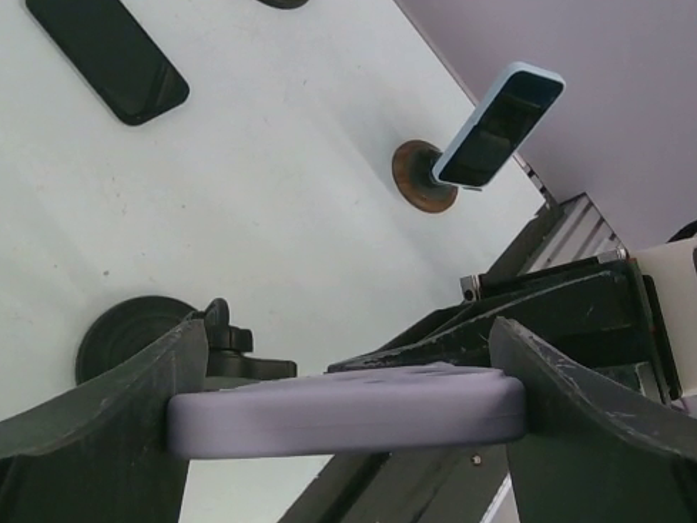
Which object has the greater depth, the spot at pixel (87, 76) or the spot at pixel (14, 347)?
the spot at pixel (87, 76)
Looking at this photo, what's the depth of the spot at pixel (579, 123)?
75.2 cm
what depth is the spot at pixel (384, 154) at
65.3 cm
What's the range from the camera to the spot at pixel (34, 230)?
44.4 cm
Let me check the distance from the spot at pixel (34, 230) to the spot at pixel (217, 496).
25.8 cm
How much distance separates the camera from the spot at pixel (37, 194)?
45.3 cm
